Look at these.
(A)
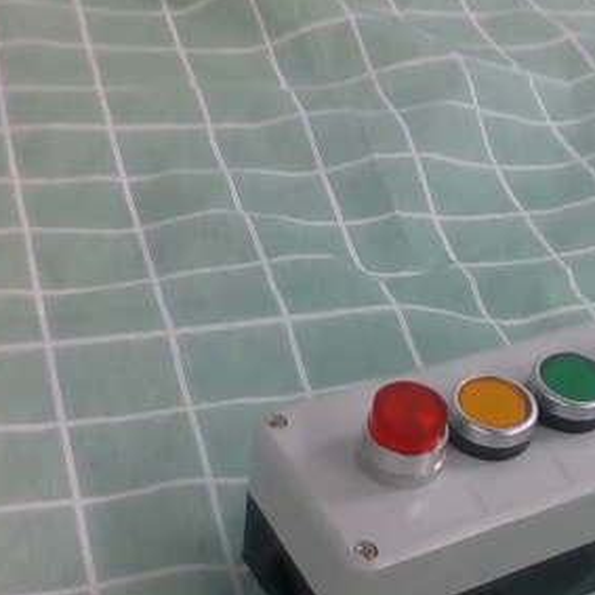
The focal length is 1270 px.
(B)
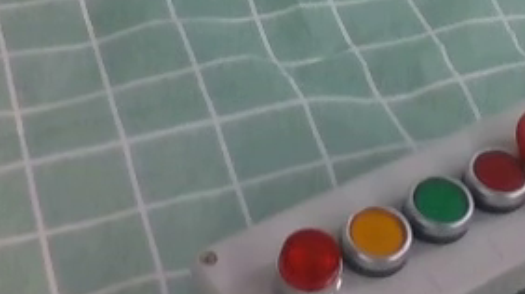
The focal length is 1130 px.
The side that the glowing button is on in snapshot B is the right.
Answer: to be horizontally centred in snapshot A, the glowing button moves left.
